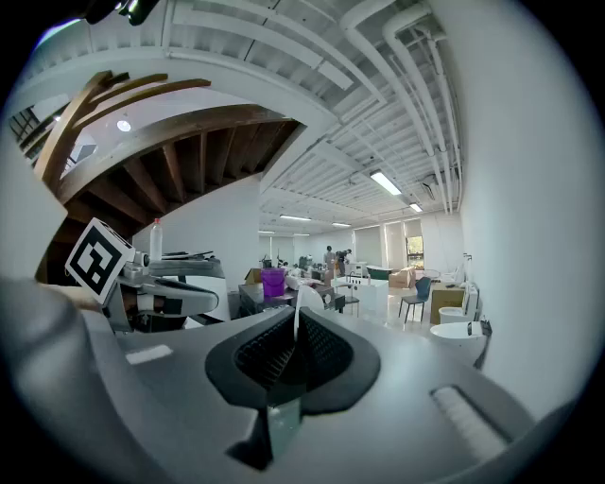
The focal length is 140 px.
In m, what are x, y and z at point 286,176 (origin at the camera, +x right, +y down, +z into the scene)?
(-0.244, -1.184, 2.649)

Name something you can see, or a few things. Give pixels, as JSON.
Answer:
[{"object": "white scoop", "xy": [305, 301]}]

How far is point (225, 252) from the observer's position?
191.6cm

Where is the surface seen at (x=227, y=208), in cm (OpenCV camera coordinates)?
(-106.0, -41.9, 194.6)

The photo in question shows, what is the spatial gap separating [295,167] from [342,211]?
2626 mm

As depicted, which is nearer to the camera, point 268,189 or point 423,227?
point 268,189

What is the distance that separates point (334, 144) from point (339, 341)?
2230 mm

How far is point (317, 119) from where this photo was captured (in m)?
1.132

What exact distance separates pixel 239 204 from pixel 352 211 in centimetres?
370.7

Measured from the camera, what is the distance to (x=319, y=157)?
6.805 ft

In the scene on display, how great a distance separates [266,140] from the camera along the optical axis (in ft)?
4.677

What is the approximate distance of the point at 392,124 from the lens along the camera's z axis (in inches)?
49.80

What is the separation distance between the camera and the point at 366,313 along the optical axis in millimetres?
2759

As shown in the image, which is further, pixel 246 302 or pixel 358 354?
pixel 246 302

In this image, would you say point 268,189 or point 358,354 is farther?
point 268,189

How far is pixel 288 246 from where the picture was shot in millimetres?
5271

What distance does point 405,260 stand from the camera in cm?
414.5

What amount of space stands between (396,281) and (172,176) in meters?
5.881
